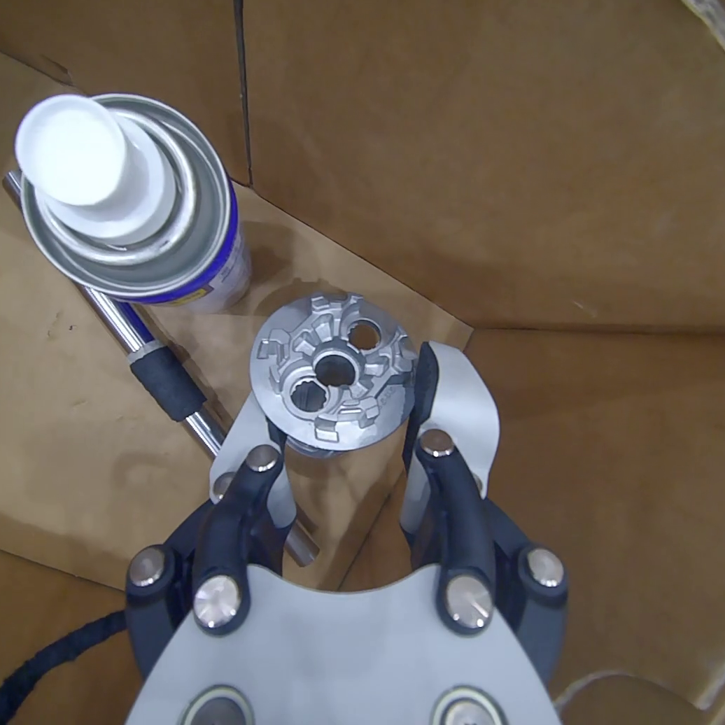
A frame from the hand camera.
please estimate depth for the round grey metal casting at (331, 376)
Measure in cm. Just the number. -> 11.3
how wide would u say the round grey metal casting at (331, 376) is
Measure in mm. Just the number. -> 52
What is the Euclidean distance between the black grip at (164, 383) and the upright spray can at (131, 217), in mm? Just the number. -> 102
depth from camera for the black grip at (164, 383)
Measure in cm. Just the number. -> 14.8
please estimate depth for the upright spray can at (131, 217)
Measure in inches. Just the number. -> 2.5
